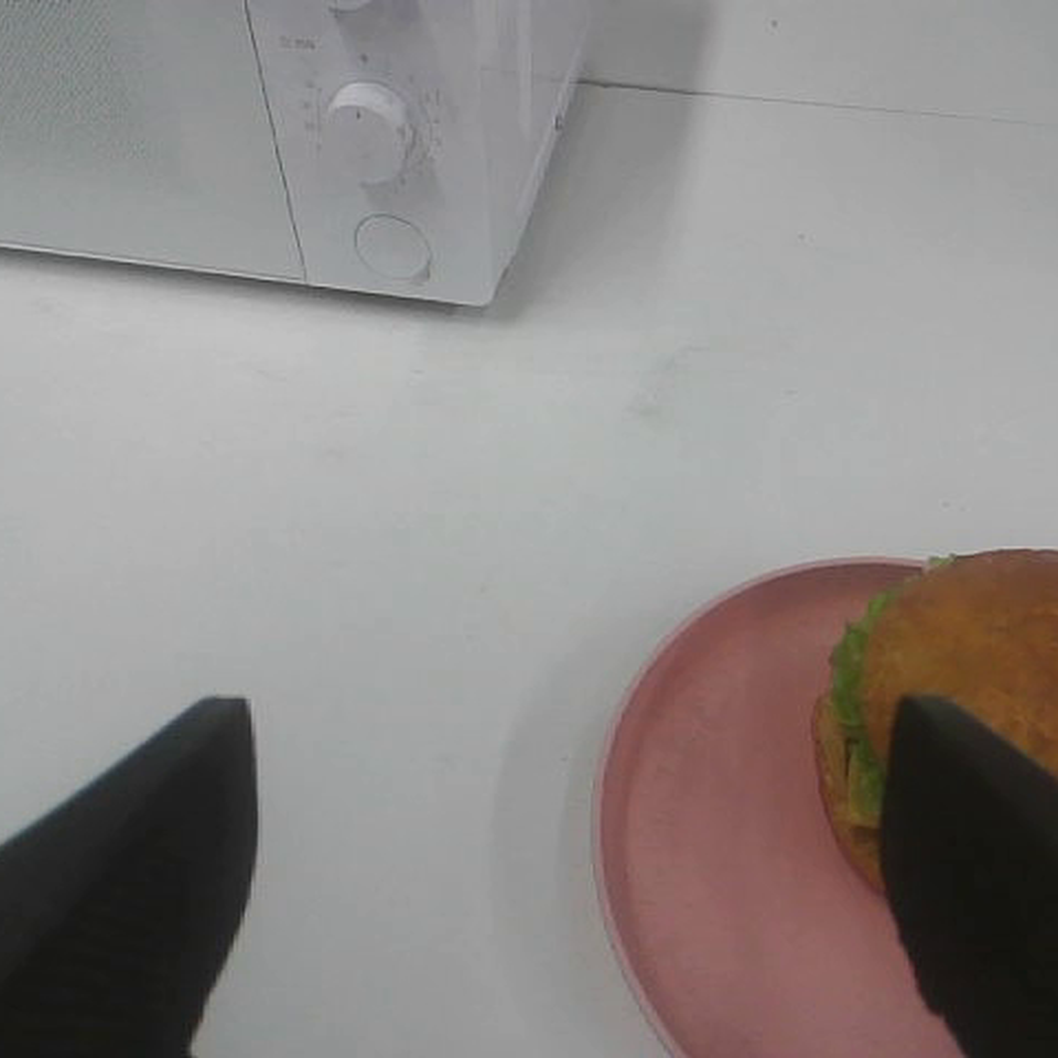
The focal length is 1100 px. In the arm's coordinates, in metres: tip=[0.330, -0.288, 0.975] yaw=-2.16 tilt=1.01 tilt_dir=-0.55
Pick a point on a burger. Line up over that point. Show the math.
Burger: at (1032, 684)
Where the gripper would land: below the image
Gap right in the image: about 0.111 m
Gap up in the image: about 0.079 m
Image right, in the arm's axes = (cos(yaw), sin(yaw)) = (cos(-2.16), sin(-2.16)) = (-0.556, -0.831)
Image up, in the arm's axes = (-sin(yaw), cos(yaw)) = (0.831, -0.556)
Move = gap right * image right + gap up * image up = 0.111 * (-0.556, -0.831) + 0.079 * (0.831, -0.556) = (0.004, -0.136) m
New position = tip + move = (0.330, -0.288) + (0.004, -0.136) = (0.334, -0.424) m
Distance to move = sqrt(0.004^2 + (-0.136)^2) = 0.136 m
Lined up before the move (within 0.02 m)? 0.136 >= 0.02, so no
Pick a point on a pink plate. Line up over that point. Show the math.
Pink plate: at (724, 847)
Where the gripper would land: below the image
Gap right in the image: about 0.044 m
Gap up in the image: about 0.079 m
Image right, in the arm's axes = (cos(yaw), sin(yaw)) = (cos(-2.16), sin(-2.16)) = (-0.556, -0.831)
Image up, in the arm's axes = (-sin(yaw), cos(yaw)) = (0.831, -0.556)
Move = gap right * image right + gap up * image up = 0.044 * (-0.556, -0.831) + 0.079 * (0.831, -0.556) = (0.041, -0.080) m
New position = tip + move = (0.330, -0.288) + (0.041, -0.080) = (0.371, -0.368) m
Distance to move = sqrt(0.041^2 + (-0.080)^2) = 0.090 m
Lined up before the move (within 0.02 m)? 0.090 >= 0.02, so no
